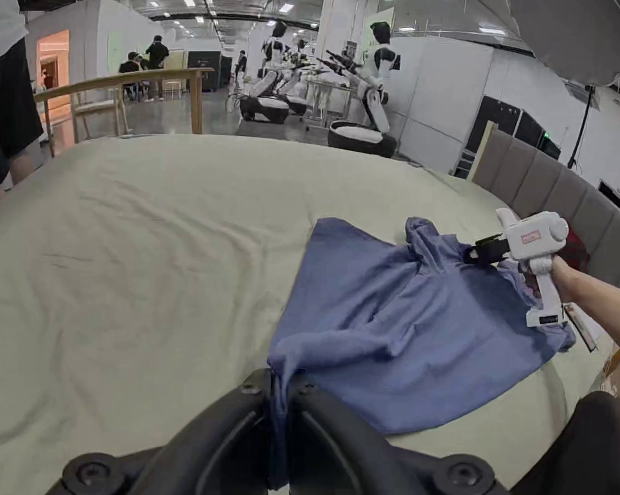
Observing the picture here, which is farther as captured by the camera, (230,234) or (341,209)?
(341,209)

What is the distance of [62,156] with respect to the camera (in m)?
0.589

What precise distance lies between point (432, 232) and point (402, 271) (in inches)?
6.93

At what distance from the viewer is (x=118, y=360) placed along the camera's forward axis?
0.618ft

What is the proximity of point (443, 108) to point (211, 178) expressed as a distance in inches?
120.52

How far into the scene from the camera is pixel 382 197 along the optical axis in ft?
2.227

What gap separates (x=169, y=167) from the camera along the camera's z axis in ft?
1.898

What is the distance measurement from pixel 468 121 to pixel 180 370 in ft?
10.447

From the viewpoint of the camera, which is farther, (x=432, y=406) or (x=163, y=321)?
(x=163, y=321)

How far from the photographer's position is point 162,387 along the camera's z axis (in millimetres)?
185

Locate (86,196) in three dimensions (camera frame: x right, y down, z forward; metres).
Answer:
(-0.482, -0.121, 0.406)

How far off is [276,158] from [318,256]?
48.9cm

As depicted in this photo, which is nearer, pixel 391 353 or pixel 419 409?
pixel 419 409

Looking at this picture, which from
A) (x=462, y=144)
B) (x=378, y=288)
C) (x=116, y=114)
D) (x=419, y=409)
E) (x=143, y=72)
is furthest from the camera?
(x=462, y=144)

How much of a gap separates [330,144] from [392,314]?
2.583 meters

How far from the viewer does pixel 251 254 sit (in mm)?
368

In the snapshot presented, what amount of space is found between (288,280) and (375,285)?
12.2cm

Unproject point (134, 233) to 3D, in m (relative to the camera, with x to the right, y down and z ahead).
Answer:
(-0.282, -0.026, 0.346)

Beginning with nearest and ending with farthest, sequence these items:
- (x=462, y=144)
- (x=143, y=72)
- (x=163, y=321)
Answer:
(x=163, y=321)
(x=143, y=72)
(x=462, y=144)

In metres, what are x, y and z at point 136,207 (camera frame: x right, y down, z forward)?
(-0.326, -0.080, 0.405)

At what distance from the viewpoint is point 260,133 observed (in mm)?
2966

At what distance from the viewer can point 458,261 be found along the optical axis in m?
0.458

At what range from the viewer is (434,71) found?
2.456 meters
